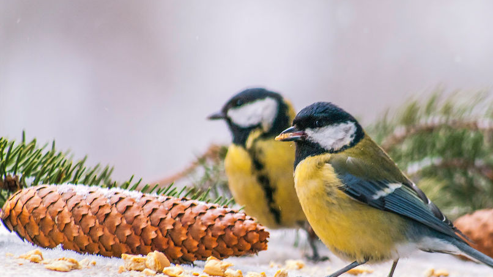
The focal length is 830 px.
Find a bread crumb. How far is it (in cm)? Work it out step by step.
Position in the image: (63, 265)
Edges: (44, 265), (79, 264)
Apparent size = √((79 - 44)² + (265 - 264)²) = 35 px
Real size ≈ 1.2 cm
Depth = focal length × real size / apparent size = 830 × 1.2 / 35 = 28.5 cm
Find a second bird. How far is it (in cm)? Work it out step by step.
Position in the image: (262, 160)
Edges: (244, 90), (312, 259)
Apparent size = √((312 - 244)² + (259 - 90)²) = 182 px
Real size ≈ 9.3 cm
Depth = focal length × real size / apparent size = 830 × 9.3 / 182 = 42.4 cm
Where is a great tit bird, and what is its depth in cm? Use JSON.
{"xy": [366, 199], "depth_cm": 32.4}
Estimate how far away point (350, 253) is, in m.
0.324
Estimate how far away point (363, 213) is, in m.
0.324
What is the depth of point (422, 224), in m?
0.329
